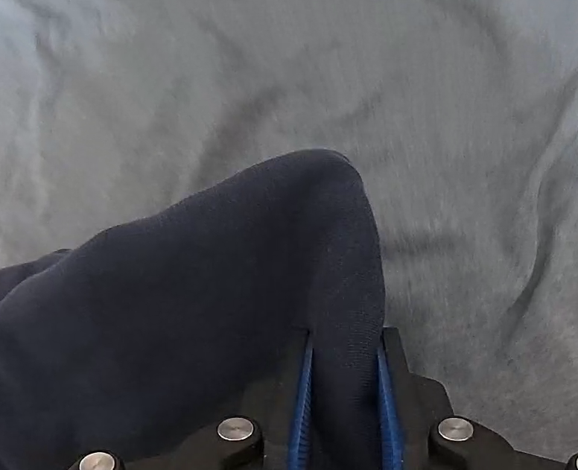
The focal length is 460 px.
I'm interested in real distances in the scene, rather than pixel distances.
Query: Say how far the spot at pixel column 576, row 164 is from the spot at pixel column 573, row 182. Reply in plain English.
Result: roughly 11 mm
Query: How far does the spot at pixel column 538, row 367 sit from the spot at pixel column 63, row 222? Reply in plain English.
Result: ~300 mm
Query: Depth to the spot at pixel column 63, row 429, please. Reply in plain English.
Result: Its depth is about 142 mm.
